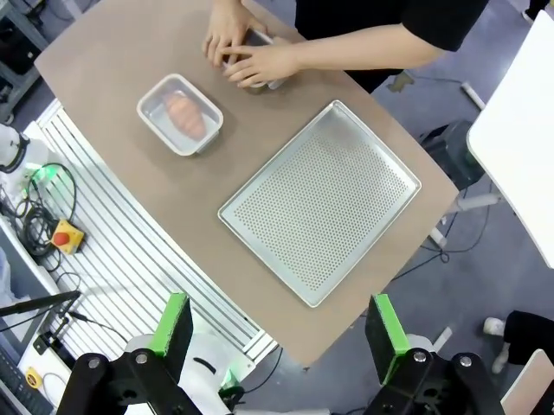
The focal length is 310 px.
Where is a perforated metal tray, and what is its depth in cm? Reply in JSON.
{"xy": [310, 213], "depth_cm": 70.5}
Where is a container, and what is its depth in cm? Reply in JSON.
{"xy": [151, 107], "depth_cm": 68.2}
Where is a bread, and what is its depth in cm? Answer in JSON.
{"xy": [183, 111], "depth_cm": 68.1}
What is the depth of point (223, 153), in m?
0.71
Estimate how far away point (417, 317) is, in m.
1.59
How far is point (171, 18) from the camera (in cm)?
72.5
